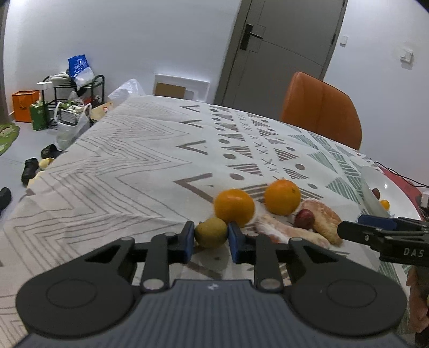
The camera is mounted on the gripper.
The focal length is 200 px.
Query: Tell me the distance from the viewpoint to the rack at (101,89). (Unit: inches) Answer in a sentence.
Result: From where the picture was taken, the rack at (101,89) is about 56.1 inches away.
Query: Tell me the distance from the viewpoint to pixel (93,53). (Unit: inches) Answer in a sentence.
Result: From where the picture was taken, pixel (93,53) is about 48.5 inches away.
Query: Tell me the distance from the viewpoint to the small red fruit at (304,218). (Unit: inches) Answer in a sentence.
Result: From where the picture was taken, the small red fruit at (304,218) is about 7.7 inches away.
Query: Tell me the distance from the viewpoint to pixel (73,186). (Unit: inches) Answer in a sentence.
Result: From where the picture was taken, pixel (73,186) is about 6.6 inches away.
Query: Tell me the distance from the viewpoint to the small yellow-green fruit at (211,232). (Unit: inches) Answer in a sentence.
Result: From where the picture was taken, the small yellow-green fruit at (211,232) is about 5.3 inches away.
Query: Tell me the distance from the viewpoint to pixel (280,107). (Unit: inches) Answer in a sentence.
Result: From where the picture was taken, pixel (280,107) is about 63.6 inches away.
